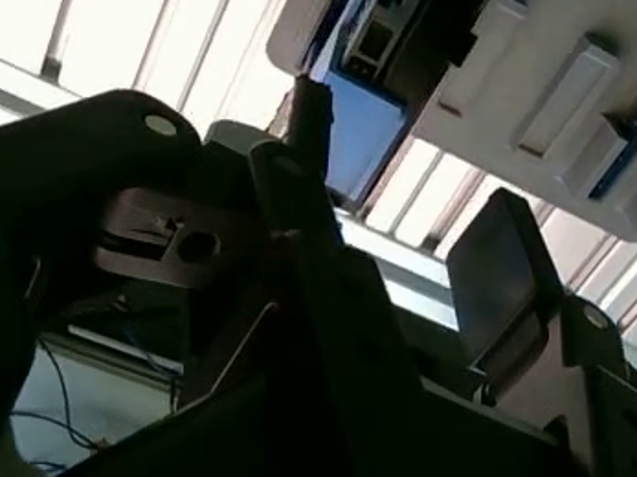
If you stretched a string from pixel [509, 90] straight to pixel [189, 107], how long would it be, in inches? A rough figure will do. 6
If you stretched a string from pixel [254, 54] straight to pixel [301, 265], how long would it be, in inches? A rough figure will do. 10
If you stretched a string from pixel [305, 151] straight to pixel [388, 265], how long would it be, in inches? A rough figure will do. 10
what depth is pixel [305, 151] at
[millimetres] 125
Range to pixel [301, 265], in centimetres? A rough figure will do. 9
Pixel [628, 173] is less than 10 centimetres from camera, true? No
